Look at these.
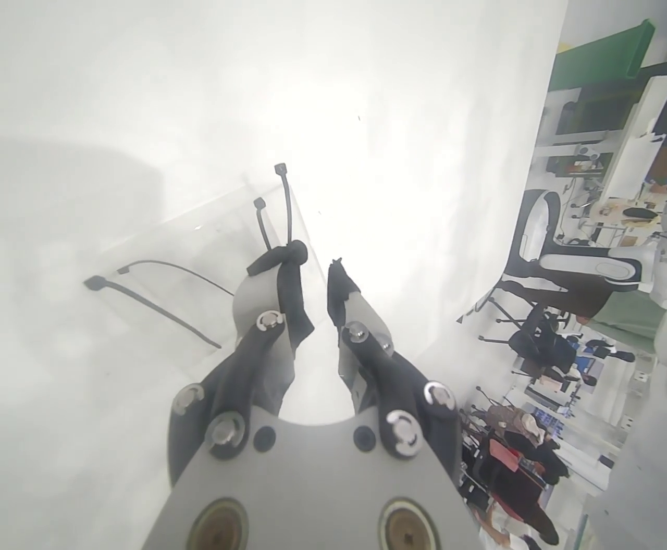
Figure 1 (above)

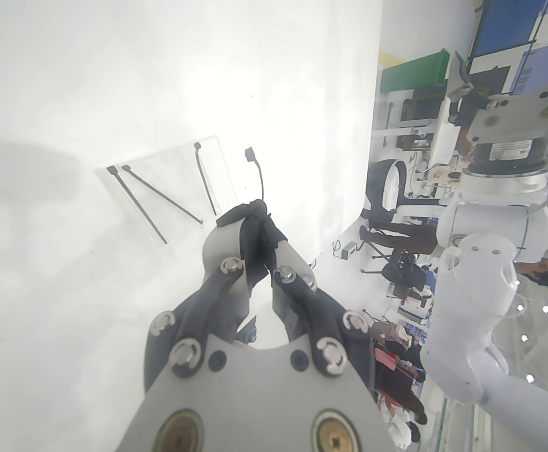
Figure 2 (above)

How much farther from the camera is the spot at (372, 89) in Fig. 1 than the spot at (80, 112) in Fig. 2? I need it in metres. 0.039 m
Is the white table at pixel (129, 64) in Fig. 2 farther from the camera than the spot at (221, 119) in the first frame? yes
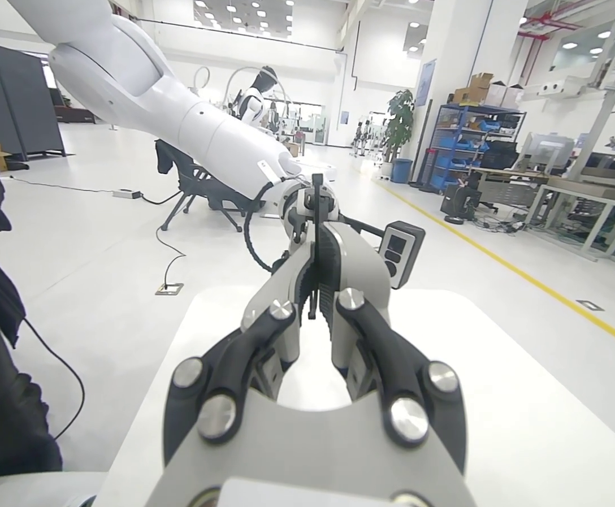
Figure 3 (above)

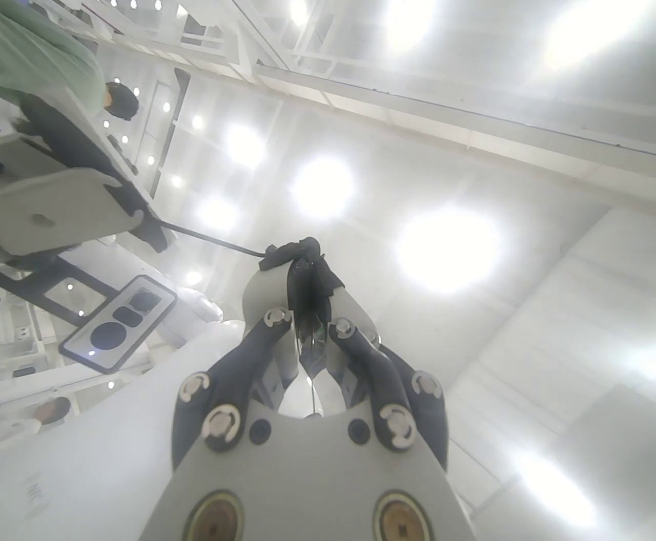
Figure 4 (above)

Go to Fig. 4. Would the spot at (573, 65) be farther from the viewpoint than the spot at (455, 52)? no
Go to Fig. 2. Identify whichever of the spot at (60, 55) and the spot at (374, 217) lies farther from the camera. the spot at (374, 217)
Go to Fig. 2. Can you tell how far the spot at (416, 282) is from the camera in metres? 2.867 m
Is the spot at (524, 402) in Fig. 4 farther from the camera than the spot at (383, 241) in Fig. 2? no
